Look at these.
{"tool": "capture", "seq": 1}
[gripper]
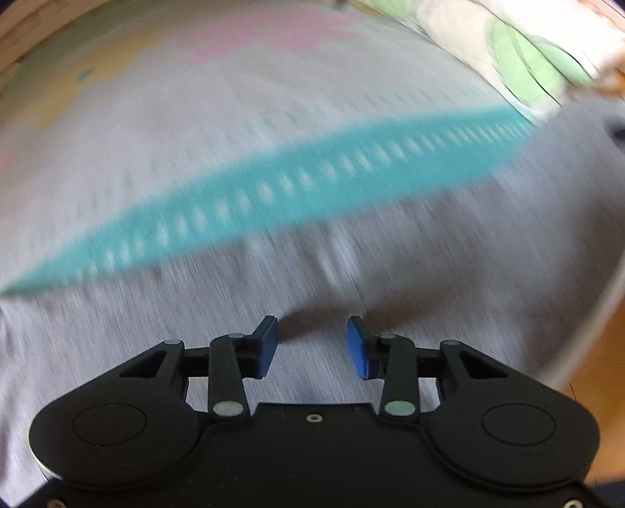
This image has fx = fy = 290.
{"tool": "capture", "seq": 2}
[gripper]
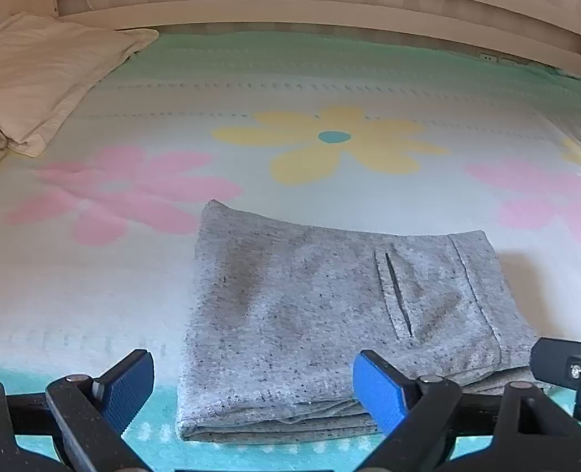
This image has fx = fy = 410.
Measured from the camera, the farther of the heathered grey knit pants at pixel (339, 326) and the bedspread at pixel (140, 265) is the bedspread.
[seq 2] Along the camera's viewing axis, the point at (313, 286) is 331 millimetres out.
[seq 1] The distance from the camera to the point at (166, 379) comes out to 72 millimetres.
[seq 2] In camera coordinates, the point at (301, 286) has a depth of 332 millimetres.
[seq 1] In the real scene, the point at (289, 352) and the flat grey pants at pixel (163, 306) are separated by 81 millimetres, point to point.
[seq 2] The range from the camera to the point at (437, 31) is 1047 millimetres.
